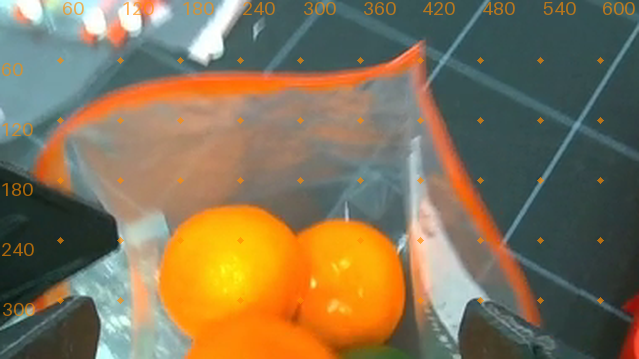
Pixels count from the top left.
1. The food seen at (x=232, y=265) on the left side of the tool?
Yes
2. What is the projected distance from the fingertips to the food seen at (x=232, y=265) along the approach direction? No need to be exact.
11 centimeters
